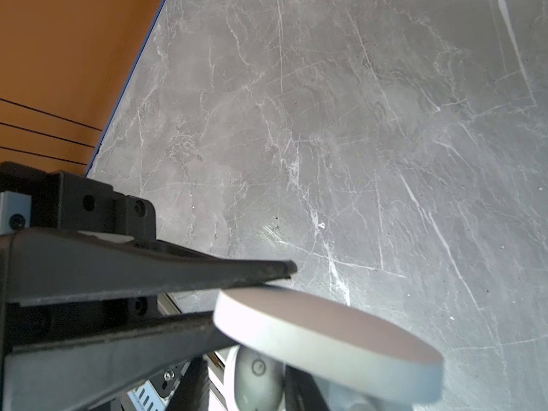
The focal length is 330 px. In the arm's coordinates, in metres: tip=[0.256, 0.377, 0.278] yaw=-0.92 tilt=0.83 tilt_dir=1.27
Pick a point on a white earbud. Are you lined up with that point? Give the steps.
White earbud: at (256, 388)
Spot straight below the gripper: (260, 361)
Error right in the image ≈ -0.001 m
Error up in the image ≈ -0.008 m
Image right, in the arm's axes = (cos(yaw), sin(yaw)) = (cos(-0.92), sin(-0.92)) = (0.606, -0.796)
Image up, in the arm's axes = (-sin(yaw), cos(yaw)) = (0.796, 0.606)
Move = error right × image right + error up × image up = -0.001 × (0.606, -0.796) + (-0.008) × (0.796, 0.606) = (-0.007, -0.004) m
Target = tip + move = (0.256, 0.377) + (-0.007, -0.004) = (0.249, 0.373) m
Length of the move = √((-0.007)² + (-0.004)²) = 0.008 m
Lined up (within 0.02 m)? 0.008 < 0.02, so yes
